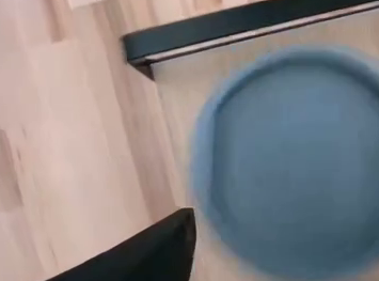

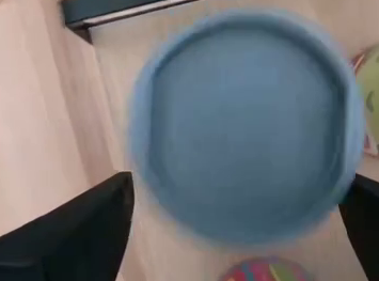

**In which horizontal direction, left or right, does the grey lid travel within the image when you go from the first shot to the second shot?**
left

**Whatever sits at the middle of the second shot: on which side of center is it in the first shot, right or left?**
right

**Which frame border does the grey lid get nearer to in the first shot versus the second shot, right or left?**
right

